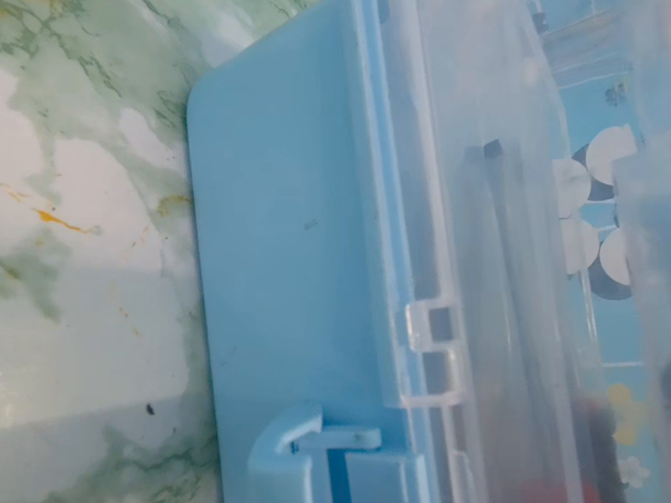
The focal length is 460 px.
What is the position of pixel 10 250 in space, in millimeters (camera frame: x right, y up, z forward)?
(-74, 1, 98)

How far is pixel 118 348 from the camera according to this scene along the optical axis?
11.8cm

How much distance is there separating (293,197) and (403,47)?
1.67 inches

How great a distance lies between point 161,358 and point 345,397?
56 mm

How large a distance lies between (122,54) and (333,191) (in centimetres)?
7.8

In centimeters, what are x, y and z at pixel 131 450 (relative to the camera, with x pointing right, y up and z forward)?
(-5.5, -5.0, 11.6)

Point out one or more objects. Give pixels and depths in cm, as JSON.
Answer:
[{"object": "blue clip", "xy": [285, 466], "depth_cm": 8.7}]

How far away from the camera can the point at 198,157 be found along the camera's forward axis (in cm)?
14.7

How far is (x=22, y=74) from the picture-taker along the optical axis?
0.11 metres

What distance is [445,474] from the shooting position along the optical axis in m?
0.10

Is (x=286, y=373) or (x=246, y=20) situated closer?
(x=286, y=373)

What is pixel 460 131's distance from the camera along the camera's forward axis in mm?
111

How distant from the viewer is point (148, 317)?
12.9 centimetres

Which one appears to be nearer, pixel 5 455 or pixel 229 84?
pixel 5 455

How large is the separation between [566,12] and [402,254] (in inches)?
2.39

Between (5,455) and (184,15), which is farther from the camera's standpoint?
(184,15)

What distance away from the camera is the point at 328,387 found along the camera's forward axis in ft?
0.38

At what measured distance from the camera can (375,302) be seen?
106mm
